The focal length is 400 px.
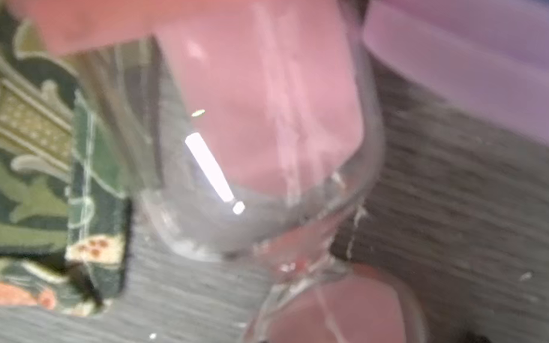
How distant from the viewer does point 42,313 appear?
0.427ft

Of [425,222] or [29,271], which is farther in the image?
[29,271]

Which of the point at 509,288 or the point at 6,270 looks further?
the point at 6,270

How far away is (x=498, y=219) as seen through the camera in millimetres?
79

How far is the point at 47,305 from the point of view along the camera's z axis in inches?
4.80

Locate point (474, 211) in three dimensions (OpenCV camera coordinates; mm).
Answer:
(42, 8, 80)

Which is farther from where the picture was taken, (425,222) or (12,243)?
(12,243)

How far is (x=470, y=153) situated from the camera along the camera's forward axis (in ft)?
0.247

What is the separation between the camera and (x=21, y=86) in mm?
96

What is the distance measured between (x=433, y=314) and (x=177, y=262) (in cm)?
6.3

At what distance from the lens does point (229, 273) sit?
0.106 metres

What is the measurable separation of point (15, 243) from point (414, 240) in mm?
93

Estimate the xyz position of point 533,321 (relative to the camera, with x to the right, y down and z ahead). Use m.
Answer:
(0.060, 0.033, 0.086)

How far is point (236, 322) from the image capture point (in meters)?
0.112

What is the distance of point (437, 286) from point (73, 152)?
85mm

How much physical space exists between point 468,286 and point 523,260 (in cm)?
1.4

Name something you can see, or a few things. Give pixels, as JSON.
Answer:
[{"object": "pink hourglass", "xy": [252, 110]}]

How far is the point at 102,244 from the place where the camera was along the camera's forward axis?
0.111 metres
